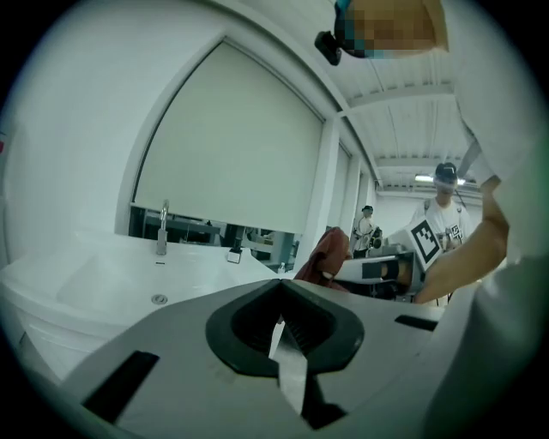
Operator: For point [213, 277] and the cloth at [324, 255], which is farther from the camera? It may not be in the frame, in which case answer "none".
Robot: point [213, 277]
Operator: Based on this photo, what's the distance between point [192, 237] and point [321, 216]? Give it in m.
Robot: 1.45
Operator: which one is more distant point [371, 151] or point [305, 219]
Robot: point [371, 151]
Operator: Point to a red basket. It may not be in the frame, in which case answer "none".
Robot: none
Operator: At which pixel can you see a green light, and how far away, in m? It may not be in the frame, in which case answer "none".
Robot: none
